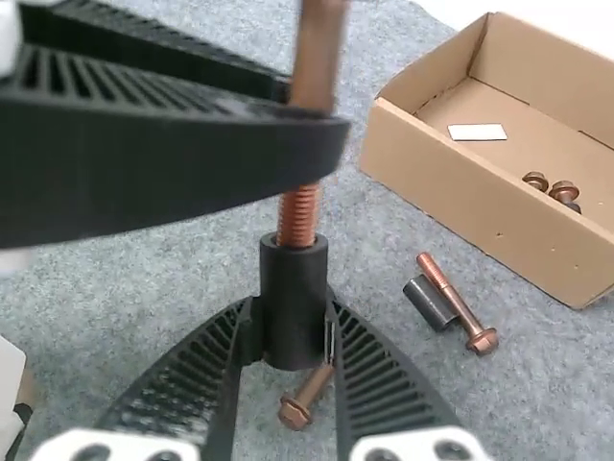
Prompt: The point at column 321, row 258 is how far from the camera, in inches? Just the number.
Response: 4.6

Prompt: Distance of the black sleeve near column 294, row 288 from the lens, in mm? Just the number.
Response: 116

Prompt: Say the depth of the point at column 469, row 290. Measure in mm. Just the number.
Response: 293

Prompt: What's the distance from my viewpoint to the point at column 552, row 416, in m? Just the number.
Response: 0.250

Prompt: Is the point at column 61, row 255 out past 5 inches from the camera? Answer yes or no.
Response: yes

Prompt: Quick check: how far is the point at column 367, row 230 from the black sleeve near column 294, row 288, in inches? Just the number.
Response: 8.0

